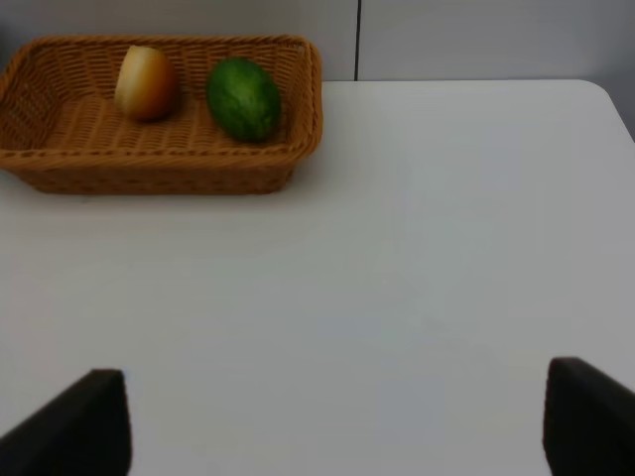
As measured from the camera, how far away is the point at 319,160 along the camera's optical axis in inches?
23.14

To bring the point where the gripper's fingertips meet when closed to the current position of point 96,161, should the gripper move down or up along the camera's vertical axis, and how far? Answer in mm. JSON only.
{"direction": "up", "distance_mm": 96}

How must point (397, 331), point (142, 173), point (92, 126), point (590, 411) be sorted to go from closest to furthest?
point (590, 411)
point (397, 331)
point (142, 173)
point (92, 126)

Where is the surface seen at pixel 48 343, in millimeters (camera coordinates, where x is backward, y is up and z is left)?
(-439, -74, 194)

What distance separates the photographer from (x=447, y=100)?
2.163ft

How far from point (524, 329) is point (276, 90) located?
312 mm

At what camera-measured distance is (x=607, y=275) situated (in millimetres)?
484

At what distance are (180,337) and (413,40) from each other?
40.9 centimetres

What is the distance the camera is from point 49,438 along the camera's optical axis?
90mm

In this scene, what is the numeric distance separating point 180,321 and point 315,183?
18.9 cm

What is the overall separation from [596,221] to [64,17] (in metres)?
0.557

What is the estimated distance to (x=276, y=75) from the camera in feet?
2.088

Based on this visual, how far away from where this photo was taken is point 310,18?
0.627 m

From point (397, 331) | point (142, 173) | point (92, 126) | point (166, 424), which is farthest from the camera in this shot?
point (92, 126)

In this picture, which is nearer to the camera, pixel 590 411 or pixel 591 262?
pixel 590 411

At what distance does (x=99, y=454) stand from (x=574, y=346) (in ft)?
1.318

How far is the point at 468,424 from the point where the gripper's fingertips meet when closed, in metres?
0.304

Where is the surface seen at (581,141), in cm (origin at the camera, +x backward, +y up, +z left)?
(-60.8, 10.2, -26.8)

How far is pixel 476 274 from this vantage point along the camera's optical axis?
0.484m

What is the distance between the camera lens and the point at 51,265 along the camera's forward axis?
1.614 feet

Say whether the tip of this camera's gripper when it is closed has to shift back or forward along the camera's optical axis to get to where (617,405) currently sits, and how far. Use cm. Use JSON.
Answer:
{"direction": "back", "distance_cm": 2.4}

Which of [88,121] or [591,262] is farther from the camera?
[88,121]

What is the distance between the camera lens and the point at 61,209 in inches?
21.19

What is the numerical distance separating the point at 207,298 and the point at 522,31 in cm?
44.2

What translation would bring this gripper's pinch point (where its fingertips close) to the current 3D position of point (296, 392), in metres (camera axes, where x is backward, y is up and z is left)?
(-0.291, -0.072, 0.018)

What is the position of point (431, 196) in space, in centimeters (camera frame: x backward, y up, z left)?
(-55.0, 4.2, -10.7)

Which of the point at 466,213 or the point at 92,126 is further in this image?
the point at 92,126
